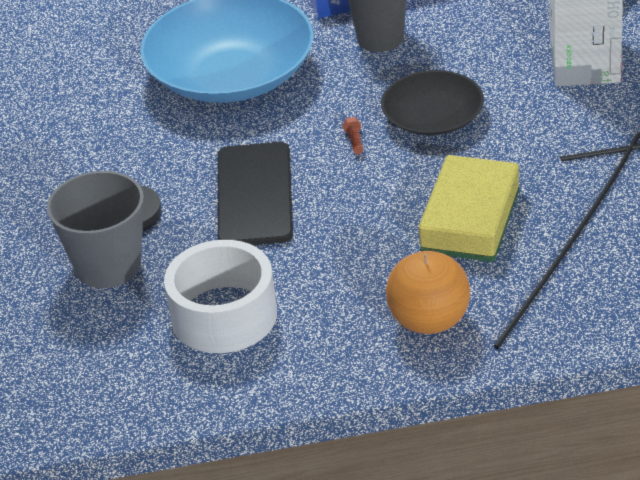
Query: how far apart the bolt seen at x=353, y=133 and the cup seen at x=100, y=211
A: 0.3 m
B: 0.5 m
Result: A
Query: how far apart the phone seen at x=255, y=193 and the bowl seen at x=432, y=102
A: 0.1 m
B: 0.5 m
C: 0.2 m
D: 1.0 m
Result: C
Query: how far apart the surface at x=59, y=437 and the surface at x=499, y=175
A: 2.0 m
B: 0.5 m
C: 0.2 m
D: 1.0 m
Result: B
